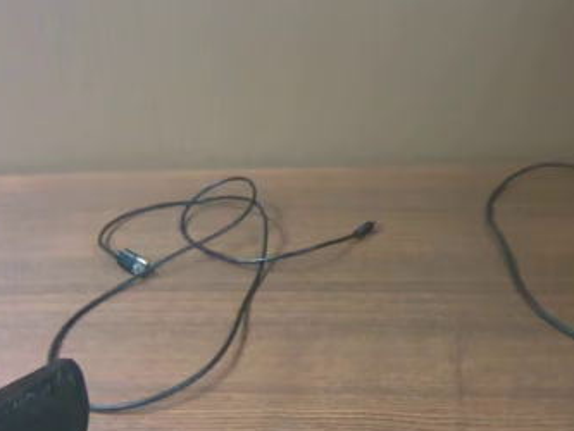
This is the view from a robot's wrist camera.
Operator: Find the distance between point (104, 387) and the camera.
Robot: 37.0 centimeters.
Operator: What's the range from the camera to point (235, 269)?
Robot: 46.8 centimeters.
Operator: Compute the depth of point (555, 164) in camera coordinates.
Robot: 57.4 centimeters.
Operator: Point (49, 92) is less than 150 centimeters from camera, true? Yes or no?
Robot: Yes.
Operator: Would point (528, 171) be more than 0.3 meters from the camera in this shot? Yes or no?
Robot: Yes.
